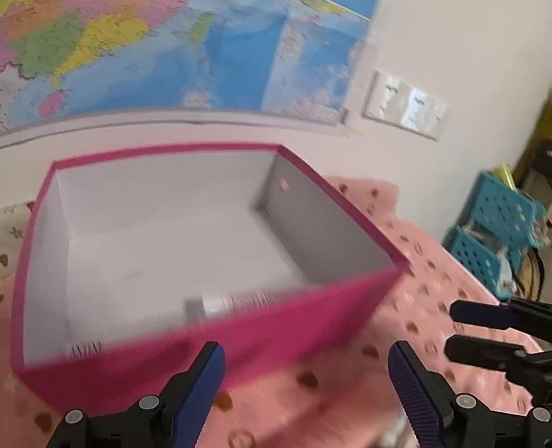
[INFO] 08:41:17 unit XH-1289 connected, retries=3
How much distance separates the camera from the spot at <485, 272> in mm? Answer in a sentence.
It's 721 millimetres away.
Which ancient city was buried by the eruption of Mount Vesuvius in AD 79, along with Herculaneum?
Pompeii
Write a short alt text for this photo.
Open pink container on a patterned cloth, with a map on the wall behind it.
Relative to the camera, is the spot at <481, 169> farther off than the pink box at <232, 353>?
Yes
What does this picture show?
An open pink box with a pale inside sits on a patterned pink surface in front of a wall with a colourful map, with black gripper parts at the edge of the view.
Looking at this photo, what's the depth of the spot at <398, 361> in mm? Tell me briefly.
Roughly 91 millimetres from the viewpoint.
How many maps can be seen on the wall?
One
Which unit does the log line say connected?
XH-1289
